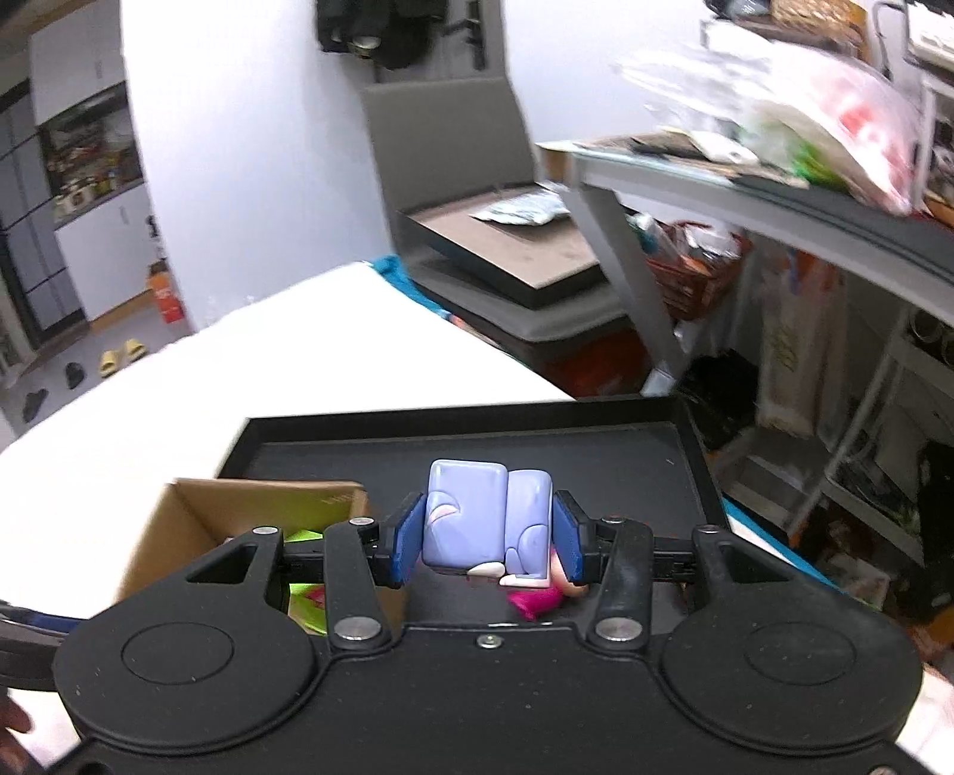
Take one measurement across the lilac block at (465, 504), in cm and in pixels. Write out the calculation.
Physical size: about 3.3 cm
Edge pixels: (462, 570), (468, 461)
Size in pixels = sqrt((468 - 462)^2 + (570 - 461)^2) = 109 px
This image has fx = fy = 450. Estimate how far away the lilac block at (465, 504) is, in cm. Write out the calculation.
Distance from the camera = focal length * physical size / size in pixels = 450 * 3.3 / 109 = 13.6 cm
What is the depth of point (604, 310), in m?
0.63
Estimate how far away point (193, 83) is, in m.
0.97
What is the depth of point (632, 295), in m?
0.51
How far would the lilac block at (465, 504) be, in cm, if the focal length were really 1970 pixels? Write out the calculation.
Distance from the camera = focal length * physical size / size in pixels = 1970 * 3.3 / 109 = 59.6 cm
